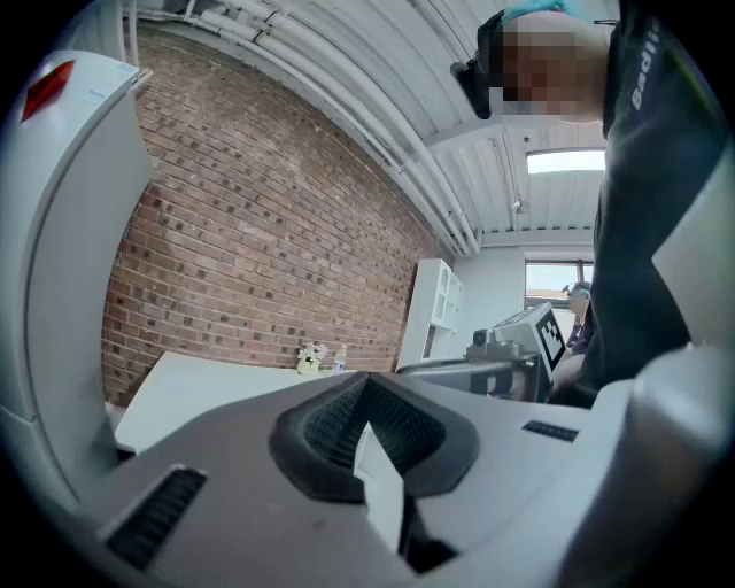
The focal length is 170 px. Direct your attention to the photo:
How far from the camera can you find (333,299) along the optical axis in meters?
1.185

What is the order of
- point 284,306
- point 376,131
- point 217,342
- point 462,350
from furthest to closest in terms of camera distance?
1. point 462,350
2. point 376,131
3. point 284,306
4. point 217,342

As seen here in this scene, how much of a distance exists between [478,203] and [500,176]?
0.528 m

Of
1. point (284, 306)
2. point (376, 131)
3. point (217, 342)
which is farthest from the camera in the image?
point (376, 131)

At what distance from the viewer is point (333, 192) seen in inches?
44.33

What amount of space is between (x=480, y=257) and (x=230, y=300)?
3203 mm

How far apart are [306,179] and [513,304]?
2.930 m

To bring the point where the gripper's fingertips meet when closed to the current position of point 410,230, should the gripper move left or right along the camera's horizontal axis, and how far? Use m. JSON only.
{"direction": "right", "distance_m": 0.467}

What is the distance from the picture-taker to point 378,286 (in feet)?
4.952

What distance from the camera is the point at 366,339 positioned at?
4.751 feet

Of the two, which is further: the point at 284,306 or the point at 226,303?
the point at 284,306

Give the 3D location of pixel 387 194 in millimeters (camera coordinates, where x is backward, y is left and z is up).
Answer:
(-1554, -189, 947)

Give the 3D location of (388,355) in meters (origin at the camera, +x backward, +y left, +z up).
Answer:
(-1.686, -0.208, -0.647)

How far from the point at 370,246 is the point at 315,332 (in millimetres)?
809

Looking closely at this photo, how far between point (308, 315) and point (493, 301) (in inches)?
101.32

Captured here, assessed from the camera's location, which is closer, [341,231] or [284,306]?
[284,306]

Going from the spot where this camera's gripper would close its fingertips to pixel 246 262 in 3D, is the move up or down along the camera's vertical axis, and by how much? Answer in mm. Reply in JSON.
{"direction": "up", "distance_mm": 204}

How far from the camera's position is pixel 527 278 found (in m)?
2.224

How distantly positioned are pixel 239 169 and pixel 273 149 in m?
0.257

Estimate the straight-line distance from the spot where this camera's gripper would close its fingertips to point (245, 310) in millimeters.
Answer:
935

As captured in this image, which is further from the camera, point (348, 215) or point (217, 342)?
point (348, 215)

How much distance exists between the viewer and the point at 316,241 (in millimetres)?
1064

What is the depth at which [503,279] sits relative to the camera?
227.5 centimetres

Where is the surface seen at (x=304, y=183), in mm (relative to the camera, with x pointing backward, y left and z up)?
(-967, 405, 695)

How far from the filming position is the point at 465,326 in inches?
94.28

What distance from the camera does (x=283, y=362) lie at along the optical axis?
934mm

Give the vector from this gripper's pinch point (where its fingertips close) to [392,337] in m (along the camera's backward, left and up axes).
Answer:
(-1.599, -0.234, -0.407)
